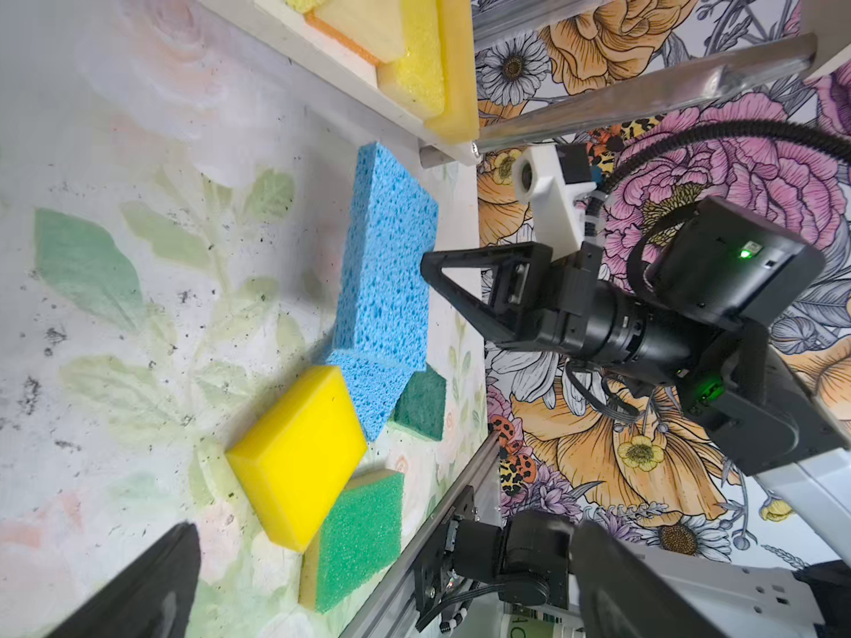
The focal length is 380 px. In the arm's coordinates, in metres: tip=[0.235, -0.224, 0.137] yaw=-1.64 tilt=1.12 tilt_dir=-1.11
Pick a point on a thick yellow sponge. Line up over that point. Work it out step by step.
Thick yellow sponge: at (301, 450)
Going straight down, the gripper lands at: (110, 460)
Gap right in the image ≈ 0.088 m
Gap up in the image ≈ -0.015 m, ignoring height (the point only appears above the landing spot because of the viewpoint)
Image right, in the arm's axes = (cos(yaw), sin(yaw)) = (cos(-1.64), sin(-1.64)) = (-0.069, -0.998)
Image up, in the arm's axes = (-sin(yaw), cos(yaw)) = (0.998, -0.069)
Move = gap right · image right + gap up · image up = 0.088 · (-0.069, -0.998) + (-0.015) · (0.998, -0.069) = (-0.021, -0.087) m
New position = tip + move = (0.235, -0.224) + (-0.021, -0.087) = (0.214, -0.311) m
Distance to move = √((-0.021)² + (-0.087)²) = 0.089 m
Lined up to begin with (within 0.02 m)? 0.089 ≥ 0.02, so no
